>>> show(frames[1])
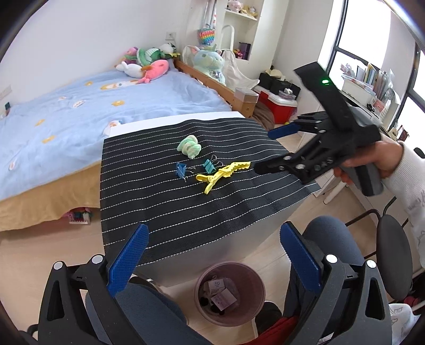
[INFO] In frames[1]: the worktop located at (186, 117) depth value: 42.0cm.
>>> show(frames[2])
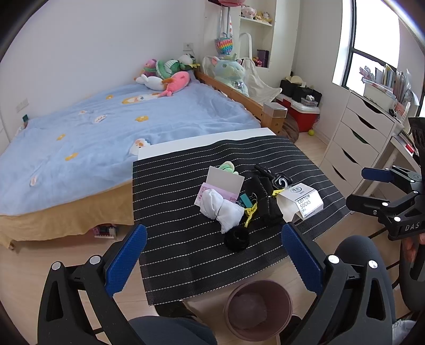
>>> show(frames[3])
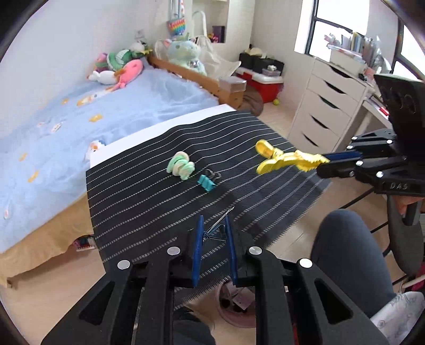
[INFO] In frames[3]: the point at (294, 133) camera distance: 99.6cm.
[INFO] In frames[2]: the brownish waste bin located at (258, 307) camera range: 47.0cm.
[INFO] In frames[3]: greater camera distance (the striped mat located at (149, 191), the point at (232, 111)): The point at (232, 111).
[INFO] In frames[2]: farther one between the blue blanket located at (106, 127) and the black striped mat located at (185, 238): The blue blanket.
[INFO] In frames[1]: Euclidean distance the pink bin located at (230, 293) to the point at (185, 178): 50.1cm.
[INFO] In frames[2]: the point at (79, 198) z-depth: 40.2cm.
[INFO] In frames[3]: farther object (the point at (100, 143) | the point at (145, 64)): The point at (145, 64).
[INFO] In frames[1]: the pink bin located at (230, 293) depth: 50.7cm.
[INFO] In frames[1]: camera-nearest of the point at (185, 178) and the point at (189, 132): The point at (185, 178).
